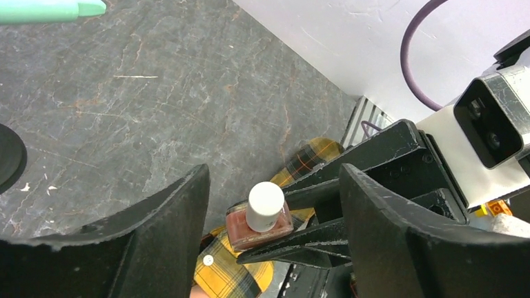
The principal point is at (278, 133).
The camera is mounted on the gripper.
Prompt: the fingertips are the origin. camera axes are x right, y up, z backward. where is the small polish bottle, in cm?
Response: (-0.7, -2.1, 1.3)

